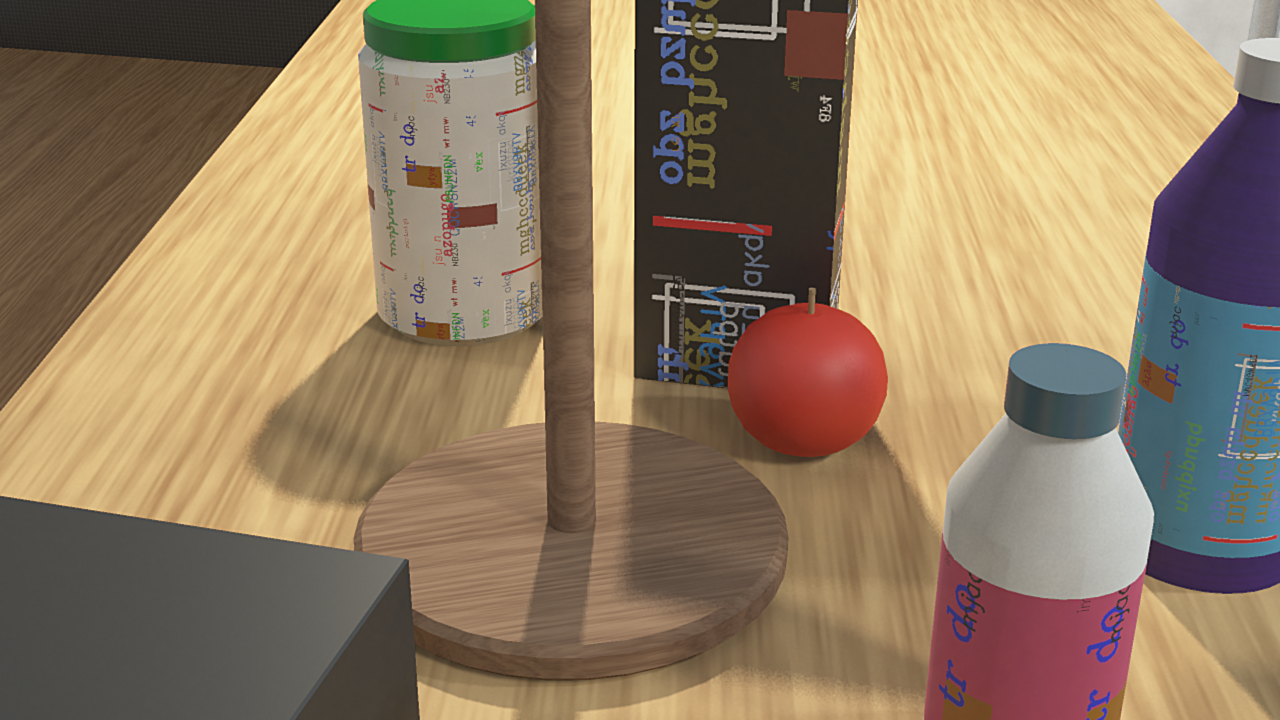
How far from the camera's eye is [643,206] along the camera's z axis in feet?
2.21

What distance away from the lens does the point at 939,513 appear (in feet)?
2.00

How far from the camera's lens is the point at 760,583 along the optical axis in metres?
0.55

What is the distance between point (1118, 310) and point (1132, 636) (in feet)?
1.18

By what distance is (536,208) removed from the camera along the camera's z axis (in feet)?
2.38

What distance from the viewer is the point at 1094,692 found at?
439 mm

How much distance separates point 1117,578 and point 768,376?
215 millimetres

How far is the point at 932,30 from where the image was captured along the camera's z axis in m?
1.24

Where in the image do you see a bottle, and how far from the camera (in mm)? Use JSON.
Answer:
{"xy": [1042, 551], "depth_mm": 418}

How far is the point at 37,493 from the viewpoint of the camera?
62.1 centimetres

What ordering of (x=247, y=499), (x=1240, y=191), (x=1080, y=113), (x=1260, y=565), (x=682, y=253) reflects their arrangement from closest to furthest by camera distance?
(x=1240, y=191)
(x=1260, y=565)
(x=247, y=499)
(x=682, y=253)
(x=1080, y=113)

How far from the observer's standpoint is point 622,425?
0.64 m

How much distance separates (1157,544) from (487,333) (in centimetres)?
31.0

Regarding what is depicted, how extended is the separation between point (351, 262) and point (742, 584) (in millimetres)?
359

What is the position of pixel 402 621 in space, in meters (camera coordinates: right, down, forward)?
(-0.067, 0.074, 0.458)

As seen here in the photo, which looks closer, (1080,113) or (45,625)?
(45,625)

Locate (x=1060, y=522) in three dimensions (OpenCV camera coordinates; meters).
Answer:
(0.108, 0.042, 0.417)

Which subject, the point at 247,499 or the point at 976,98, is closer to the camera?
the point at 247,499
